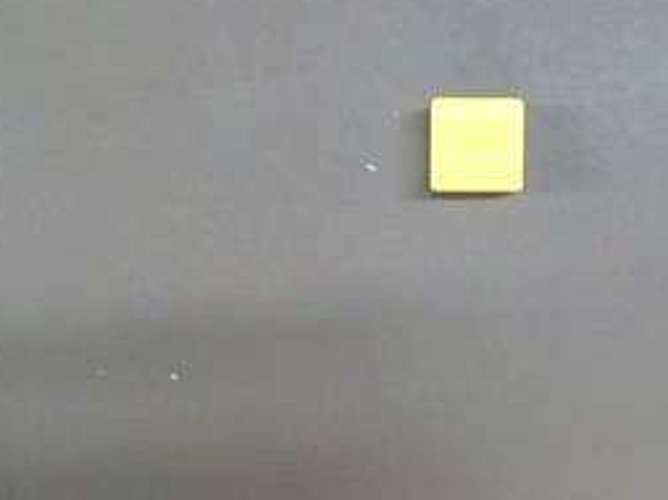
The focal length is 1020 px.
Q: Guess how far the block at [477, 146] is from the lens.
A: 54.0 cm
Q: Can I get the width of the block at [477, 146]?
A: 5.1 cm
